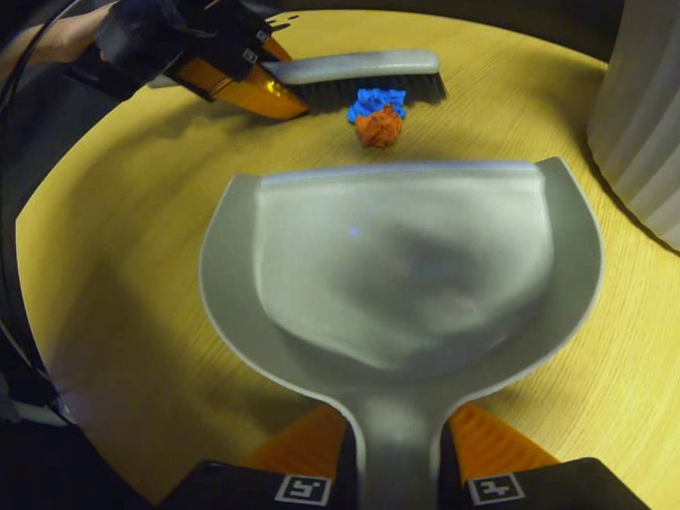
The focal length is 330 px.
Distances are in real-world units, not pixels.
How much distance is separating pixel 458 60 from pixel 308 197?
0.256 metres

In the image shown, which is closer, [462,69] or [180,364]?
[180,364]

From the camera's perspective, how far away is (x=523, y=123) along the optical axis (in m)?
0.203

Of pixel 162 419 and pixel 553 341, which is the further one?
pixel 162 419

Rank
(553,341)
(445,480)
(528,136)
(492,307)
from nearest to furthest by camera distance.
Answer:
(445,480), (553,341), (492,307), (528,136)

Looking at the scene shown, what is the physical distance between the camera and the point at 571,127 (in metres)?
0.191

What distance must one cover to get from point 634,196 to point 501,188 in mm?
95

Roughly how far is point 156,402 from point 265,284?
131mm

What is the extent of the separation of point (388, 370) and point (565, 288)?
0.319ft

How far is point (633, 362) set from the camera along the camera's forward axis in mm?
109

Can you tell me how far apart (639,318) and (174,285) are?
0.308 metres

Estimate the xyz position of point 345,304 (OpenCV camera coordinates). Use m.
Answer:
(0.003, 0.029, 0.164)

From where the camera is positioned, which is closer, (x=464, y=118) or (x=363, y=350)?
(x=363, y=350)

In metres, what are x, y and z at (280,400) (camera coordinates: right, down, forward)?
(-0.036, 0.089, 0.155)

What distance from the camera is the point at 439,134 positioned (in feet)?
0.706

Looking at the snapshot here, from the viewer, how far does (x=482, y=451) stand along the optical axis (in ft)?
0.257

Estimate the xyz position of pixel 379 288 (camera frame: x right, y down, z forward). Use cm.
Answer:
(2.1, 2.0, 16.4)

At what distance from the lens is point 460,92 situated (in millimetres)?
235

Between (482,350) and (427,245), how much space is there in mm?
69

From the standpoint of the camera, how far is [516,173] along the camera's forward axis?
0.156 meters

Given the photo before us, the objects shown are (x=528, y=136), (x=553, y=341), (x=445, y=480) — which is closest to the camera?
(x=445, y=480)

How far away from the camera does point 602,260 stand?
10.1 cm

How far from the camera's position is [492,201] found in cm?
16.0
